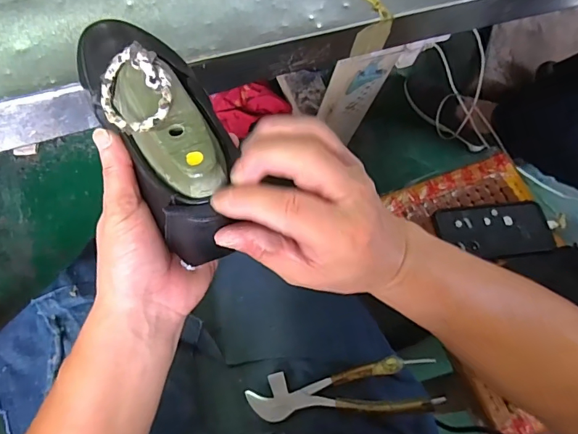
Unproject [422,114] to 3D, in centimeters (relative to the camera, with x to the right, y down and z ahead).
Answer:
(40.3, -31.7, 136.1)

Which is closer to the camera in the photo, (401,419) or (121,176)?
(121,176)

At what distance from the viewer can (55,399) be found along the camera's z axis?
0.280m

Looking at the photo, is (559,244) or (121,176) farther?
(559,244)

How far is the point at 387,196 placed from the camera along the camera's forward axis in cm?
70.1

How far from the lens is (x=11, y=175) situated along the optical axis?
107.9 centimetres

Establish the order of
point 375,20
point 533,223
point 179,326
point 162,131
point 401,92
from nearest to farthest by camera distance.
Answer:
1. point 162,131
2. point 179,326
3. point 375,20
4. point 533,223
5. point 401,92

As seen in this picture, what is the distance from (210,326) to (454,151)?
1020mm

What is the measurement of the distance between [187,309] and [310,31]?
314mm

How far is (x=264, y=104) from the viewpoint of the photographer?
1190 millimetres

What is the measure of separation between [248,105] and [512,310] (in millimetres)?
998

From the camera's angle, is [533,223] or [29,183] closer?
[533,223]

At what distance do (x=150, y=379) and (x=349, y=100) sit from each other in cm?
74.6

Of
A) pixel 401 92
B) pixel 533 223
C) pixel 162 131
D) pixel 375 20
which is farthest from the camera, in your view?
pixel 401 92

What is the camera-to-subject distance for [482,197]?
718 mm

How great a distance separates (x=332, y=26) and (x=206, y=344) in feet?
1.310

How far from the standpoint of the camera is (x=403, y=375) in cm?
53.4

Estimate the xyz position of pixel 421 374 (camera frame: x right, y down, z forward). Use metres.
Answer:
(0.158, 0.188, 0.576)

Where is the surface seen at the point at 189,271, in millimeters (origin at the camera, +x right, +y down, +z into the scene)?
(-70, 37, 308)

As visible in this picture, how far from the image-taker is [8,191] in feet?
3.498

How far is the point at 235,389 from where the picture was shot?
1.787ft

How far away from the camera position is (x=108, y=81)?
10.37 inches

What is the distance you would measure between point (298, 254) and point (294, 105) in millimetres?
960
